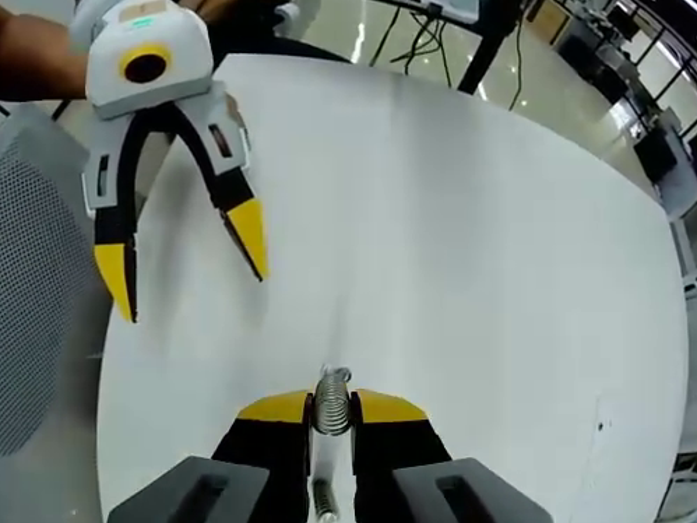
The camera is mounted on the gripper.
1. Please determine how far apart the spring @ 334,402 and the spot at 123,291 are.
The spring @ 334,402 and the spot at 123,291 are 130 millimeters apart.
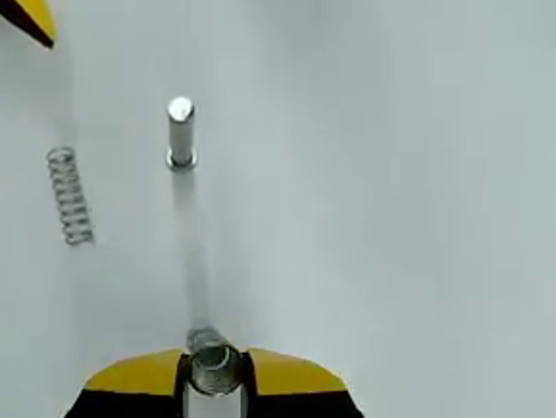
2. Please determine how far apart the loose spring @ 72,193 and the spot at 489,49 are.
The loose spring @ 72,193 and the spot at 489,49 are 346 millimeters apart.
